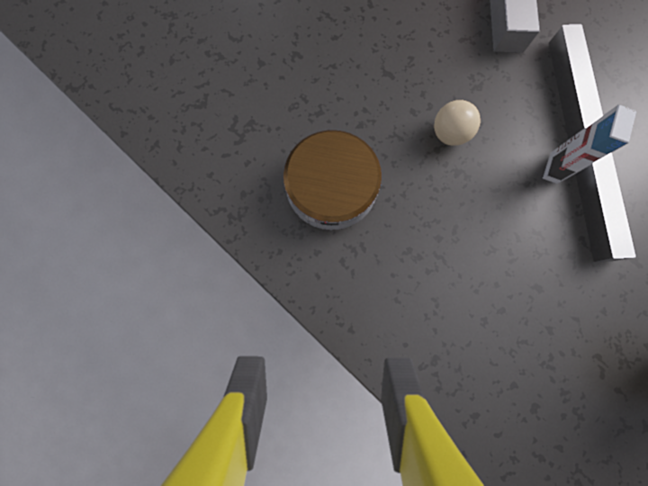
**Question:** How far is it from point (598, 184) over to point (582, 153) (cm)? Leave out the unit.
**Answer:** 4.8

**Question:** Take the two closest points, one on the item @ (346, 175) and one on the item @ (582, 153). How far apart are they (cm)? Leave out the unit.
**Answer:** 16.0

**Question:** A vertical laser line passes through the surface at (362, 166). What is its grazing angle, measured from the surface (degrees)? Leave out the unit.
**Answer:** 90

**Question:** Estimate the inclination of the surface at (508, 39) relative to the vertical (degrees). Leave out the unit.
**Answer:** 0

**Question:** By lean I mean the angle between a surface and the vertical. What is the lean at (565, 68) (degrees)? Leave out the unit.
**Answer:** 0

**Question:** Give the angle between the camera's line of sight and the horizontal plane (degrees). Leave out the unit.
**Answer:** 78

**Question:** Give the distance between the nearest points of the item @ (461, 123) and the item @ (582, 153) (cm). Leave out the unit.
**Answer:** 7.8

